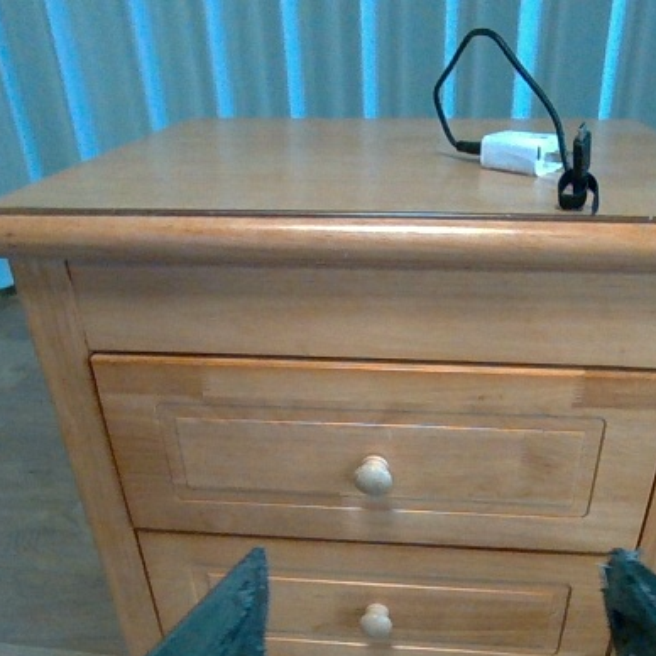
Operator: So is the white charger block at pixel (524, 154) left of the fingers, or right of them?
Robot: right
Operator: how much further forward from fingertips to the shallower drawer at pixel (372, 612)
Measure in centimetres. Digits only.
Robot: 30
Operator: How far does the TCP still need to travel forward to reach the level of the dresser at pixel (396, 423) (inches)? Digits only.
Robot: 12
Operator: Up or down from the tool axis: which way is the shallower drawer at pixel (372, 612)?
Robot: down
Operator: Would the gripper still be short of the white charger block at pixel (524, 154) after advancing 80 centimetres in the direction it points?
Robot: No.
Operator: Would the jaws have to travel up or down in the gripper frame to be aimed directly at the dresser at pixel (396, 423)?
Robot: down
